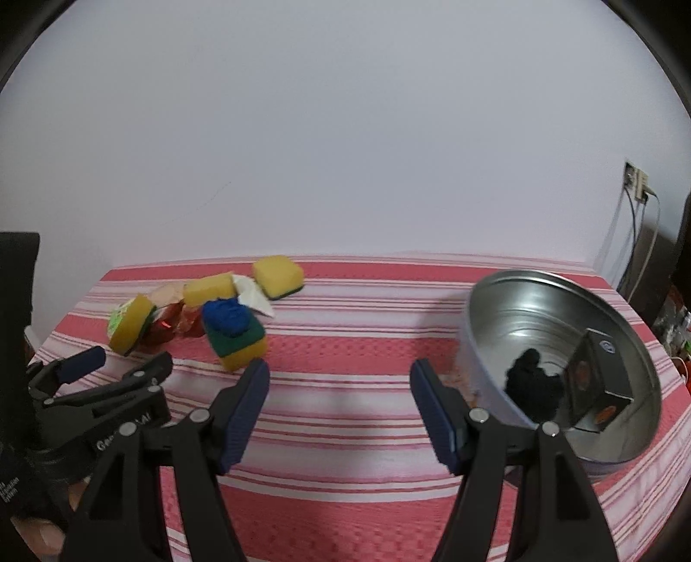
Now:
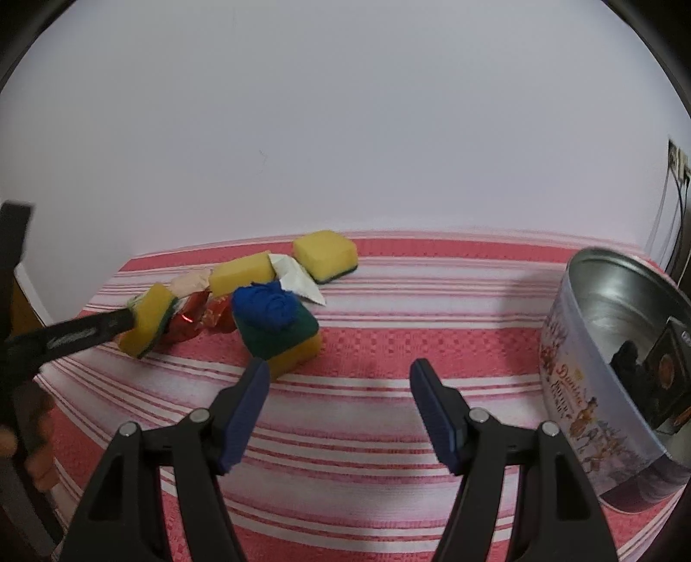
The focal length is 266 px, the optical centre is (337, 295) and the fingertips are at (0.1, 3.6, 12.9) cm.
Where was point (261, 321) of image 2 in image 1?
[223, 328]
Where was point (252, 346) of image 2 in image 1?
[216, 347]
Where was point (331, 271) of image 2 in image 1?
[281, 290]
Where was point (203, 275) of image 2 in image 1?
[177, 288]
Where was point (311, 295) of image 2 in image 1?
[263, 309]
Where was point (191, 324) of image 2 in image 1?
[169, 329]
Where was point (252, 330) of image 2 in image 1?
[216, 335]
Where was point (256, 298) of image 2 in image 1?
[220, 309]
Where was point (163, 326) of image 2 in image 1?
[144, 330]
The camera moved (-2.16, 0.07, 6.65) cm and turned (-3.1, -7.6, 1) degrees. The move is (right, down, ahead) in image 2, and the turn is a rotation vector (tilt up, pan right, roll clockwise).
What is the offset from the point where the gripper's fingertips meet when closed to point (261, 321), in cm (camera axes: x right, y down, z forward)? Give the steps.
In image 1: (223, 328)
Lens distortion: small
With the camera's turn undone = (223, 328) rotated by (3.1, 7.6, -1) degrees = (264, 314)
Parallax in y = 314 − 321 = -7 px, too small to triangulate
Depth ≈ 18.2 cm
Right of the camera = (x − centre x) × depth ÷ focal length = (261 − 337) × 18.2 ÷ 266 = -5.2 cm
Down from the camera = (y − centre y) × depth ÷ focal length = (321 − 295) × 18.2 ÷ 266 = 1.8 cm
From the fingertips = (right, down, depth) − fingertips = (-5.2, 1.8, 18.2) − (0.1, 3.6, 12.9) = (-5.3, -1.8, 5.3) cm
Would the fingertips close on that exact spot? no
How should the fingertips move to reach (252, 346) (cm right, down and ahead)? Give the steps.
In image 1: (216, 347)
Lens distortion: too large to triangulate
Depth ≈ 18.2 cm
Right of the camera ≈ -6.1 cm
Down from the camera ≈ 3.7 cm
From the fingertips = (right, down, depth) − fingertips = (-6.1, 3.7, 18.2) − (0.1, 3.6, 12.9) = (-6.2, 0.1, 5.3) cm
Would the fingertips close on that exact spot? no
